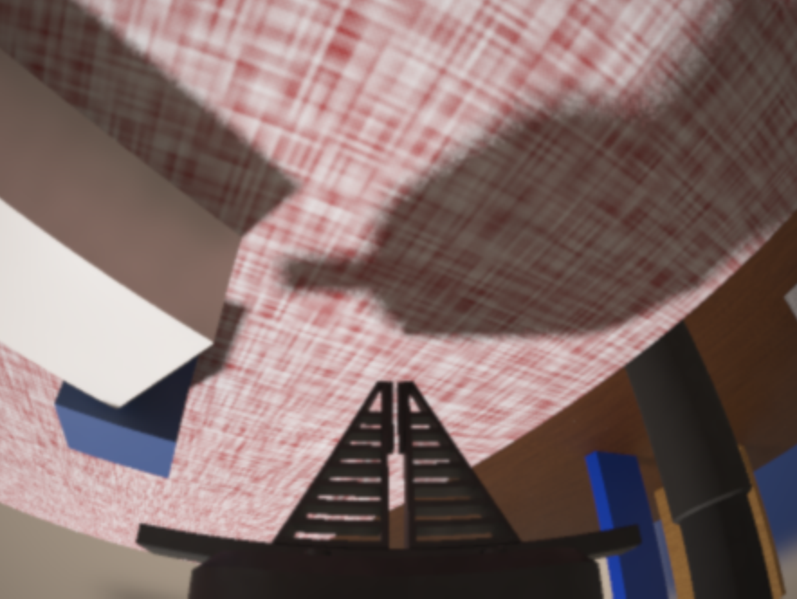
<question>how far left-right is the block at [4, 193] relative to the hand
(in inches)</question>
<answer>2.8 inches to the left</answer>
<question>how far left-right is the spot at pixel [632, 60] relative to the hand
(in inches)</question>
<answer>1.8 inches to the right</answer>
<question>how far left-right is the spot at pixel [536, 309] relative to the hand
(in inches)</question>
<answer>1.6 inches to the right</answer>
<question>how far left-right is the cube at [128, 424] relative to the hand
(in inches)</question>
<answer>2.9 inches to the left</answer>
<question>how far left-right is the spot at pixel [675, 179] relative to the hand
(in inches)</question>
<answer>2.7 inches to the right</answer>
